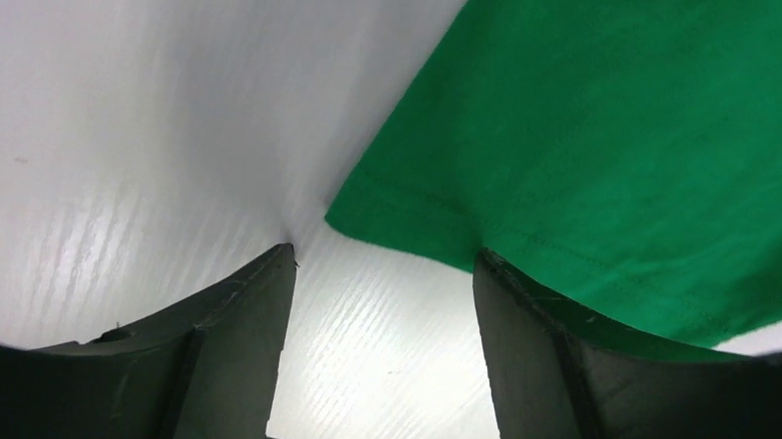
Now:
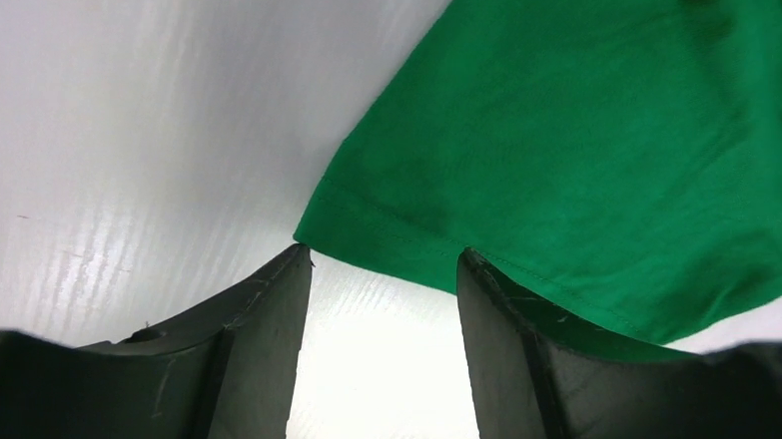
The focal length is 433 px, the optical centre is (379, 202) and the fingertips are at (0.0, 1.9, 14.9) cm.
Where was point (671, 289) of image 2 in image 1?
[751, 272]
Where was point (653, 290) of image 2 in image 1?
[730, 274]
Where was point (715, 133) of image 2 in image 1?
out of view
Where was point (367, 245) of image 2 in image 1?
[406, 232]
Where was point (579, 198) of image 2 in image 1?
[648, 173]
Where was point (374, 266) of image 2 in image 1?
[415, 252]
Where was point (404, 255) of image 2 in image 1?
[449, 242]
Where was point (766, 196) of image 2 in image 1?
out of view
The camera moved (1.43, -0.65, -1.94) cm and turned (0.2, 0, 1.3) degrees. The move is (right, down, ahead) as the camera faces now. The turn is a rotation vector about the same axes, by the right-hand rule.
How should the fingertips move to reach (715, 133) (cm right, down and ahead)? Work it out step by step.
In image 1: out of view, so can't triangulate
Depth ~ 14.9 cm
Right of the camera = (x - centre x) * depth / focal length = (715 - 379) * 14.9 / 433 = 11.6 cm
Down from the camera = (y - centre y) * depth / focal length = (133 - 202) * 14.9 / 433 = -2.4 cm
From the fingertips = (right, down, depth) - fingertips = (11.6, -2.4, 14.9) - (0.0, 1.9, 14.9) = (11.6, -4.3, 0.0) cm
Would closing now pinch that exact spot? no
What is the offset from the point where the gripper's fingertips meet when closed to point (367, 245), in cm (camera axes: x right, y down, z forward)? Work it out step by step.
In image 1: (406, 232)
Lens distortion: small
With the camera's turn undone = (406, 232) rotated by (-0.2, 0, -1.3) degrees = (407, 233)
Disparity in x = 407 - 367 = 40 px
Pixels from centre = 407 - 379 = 28 px
Depth = (focal length * move right - pixels from centre * move ahead) / disparity = (433 * 1.43 - 28 * (-1.94)) / 40 = (619.19 - (-54.32)) / 40 = 673.51 / 40 = 16.8 cm
Right of the camera = (x - centre x) * depth / focal length = (367 - 379) * 16.8 / 433 = -0.5 cm
Down from the camera = (y - centre y) * depth / focal length = (245 - 202) * 16.8 / 433 = 1.7 cm
From the fingertips = (right, down, depth) - fingertips = (-0.5, 1.7, 16.8) - (0.0, 1.9, 14.9) = (-0.5, -0.2, 1.9) cm
Would closing now pinch that exact spot? maybe
